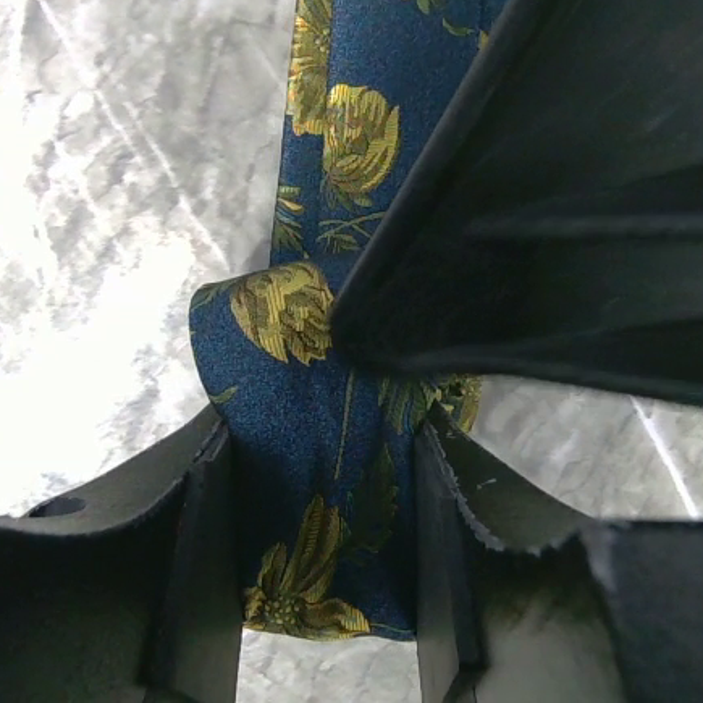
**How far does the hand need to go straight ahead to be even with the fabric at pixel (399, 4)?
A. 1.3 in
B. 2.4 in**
B

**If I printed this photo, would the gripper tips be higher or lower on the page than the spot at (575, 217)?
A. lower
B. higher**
A

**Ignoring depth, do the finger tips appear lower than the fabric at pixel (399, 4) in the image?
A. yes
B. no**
A

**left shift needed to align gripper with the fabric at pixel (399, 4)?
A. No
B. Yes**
A

